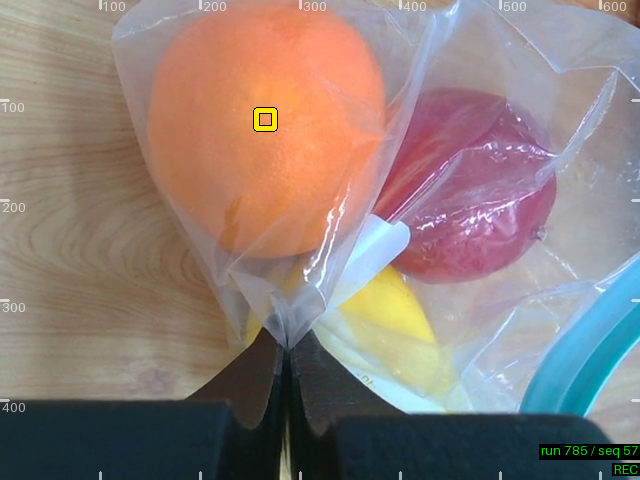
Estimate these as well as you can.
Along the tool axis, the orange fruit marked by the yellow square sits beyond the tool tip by 26 millimetres.
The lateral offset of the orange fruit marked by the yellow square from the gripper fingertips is 6 millimetres to the left.
